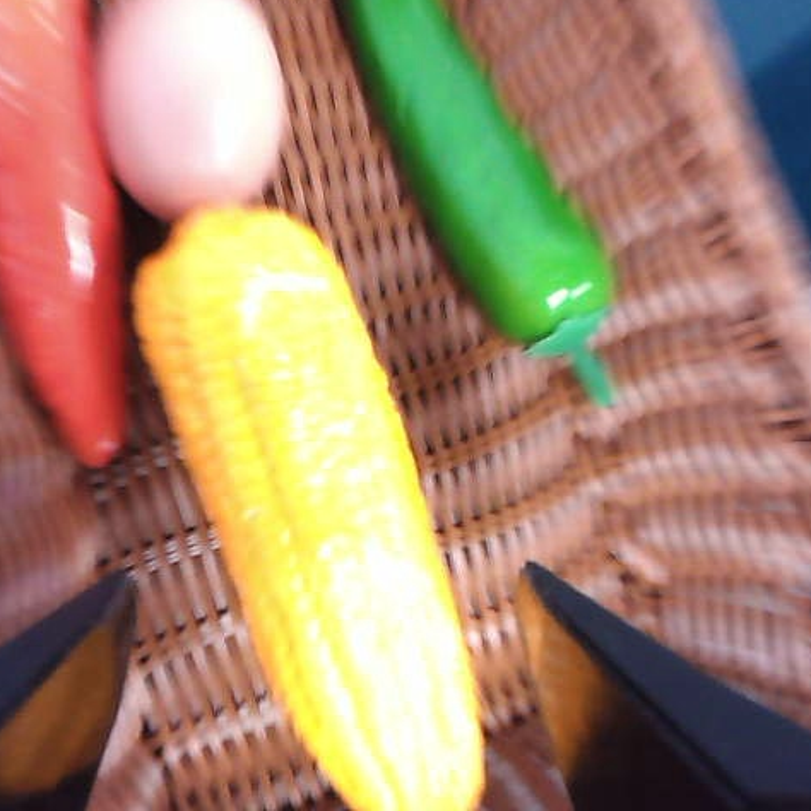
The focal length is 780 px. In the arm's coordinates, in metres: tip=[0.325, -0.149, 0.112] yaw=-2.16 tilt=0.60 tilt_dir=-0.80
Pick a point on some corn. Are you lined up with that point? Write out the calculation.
Corn: pixel (308, 522)
Where the gripper would land if it went straight down: (313, 586)
Offset right in the image: about -0.001 m
Offset up in the image: about 0.012 m
Image right, in the arm's axes = (cos(yaw), sin(yaw)) = (cos(-2.16), sin(-2.16)) = (-0.556, -0.831)
Image up, in the arm's axes = (-sin(yaw), cos(yaw)) = (0.831, -0.556)
Move = offset right * image right + offset up * image up = -0.001 * (-0.556, -0.831) + 0.012 * (0.831, -0.556) = (0.011, -0.006) m
New position = tip + move = (0.325, -0.149) + (0.011, -0.006) = (0.336, -0.155) m
Distance to move = sqrt(0.011^2 + (-0.006)^2) = 0.013 m
Lined up (within 0.02 m)? 0.013 < 0.02, so yes
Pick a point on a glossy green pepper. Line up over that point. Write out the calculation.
Glossy green pepper: pixel (479, 170)
Where the gripper would land if it went straight down: (313, 586)
Offset right in the image: about 0.042 m
Offset up in the image: about 0.099 m
Image right, in the arm's axes = (cos(yaw), sin(yaw)) = (cos(-2.16), sin(-2.16)) = (-0.556, -0.831)
Image up, in the arm's axes = (-sin(yaw), cos(yaw)) = (0.831, -0.556)
Move = offset right * image right + offset up * image up = 0.042 * (-0.556, -0.831) + 0.099 * (0.831, -0.556) = (0.059, -0.090) m
New position = tip + move = (0.325, -0.149) + (0.059, -0.090) = (0.384, -0.239) m
Distance to move = sqrt(0.059^2 + (-0.090)^2) = 0.108 m
Lined up to begin with (within 0.02 m)? 0.108 >= 0.02, so no
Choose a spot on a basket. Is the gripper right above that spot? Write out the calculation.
Basket: pixel (657, 503)
Where the gripper would land if it went straight down: (313, 586)
Offset right in the image: about 0.093 m
Offset up in the image: about 0.020 m
Image right, in the arm's axes = (cos(yaw), sin(yaw)) = (cos(-2.16), sin(-2.16)) = (-0.556, -0.831)
Image up, in the arm's axes = (-sin(yaw), cos(yaw)) = (0.831, -0.556)
Move = offset right * image right + offset up * image up = 0.093 * (-0.556, -0.831) + 0.020 * (0.831, -0.556) = (-0.035, -0.088) m
New position = tip + move = (0.325, -0.149) + (-0.035, -0.088) = (0.290, -0.237) m
Distance to move = sqrt((-0.035)^2 + (-0.088)^2) = 0.095 m
Lined up (within 0.02 m)? 0.095 >= 0.02, so no
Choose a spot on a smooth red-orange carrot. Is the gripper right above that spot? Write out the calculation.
Smooth red-orange carrot: pixel (36, 213)
Where the gripper would land if it went straight down: (313, 586)
Offset right in the image: about -0.059 m
Offset up in the image: about 0.080 m
Image right, in the arm's axes = (cos(yaw), sin(yaw)) = (cos(-2.16), sin(-2.16)) = (-0.556, -0.831)
Image up, in the arm's axes = (-sin(yaw), cos(yaw)) = (0.831, -0.556)
Move = offset right * image right + offset up * image up = -0.059 * (-0.556, -0.831) + 0.080 * (0.831, -0.556) = (0.099, 0.005) m
New position = tip + move = (0.325, -0.149) + (0.099, 0.005) = (0.424, -0.144) m
Distance to move = sqrt(0.099^2 + 0.005^2) = 0.099 m
Lined up (within 0.02 m)? 0.099 >= 0.02, so no
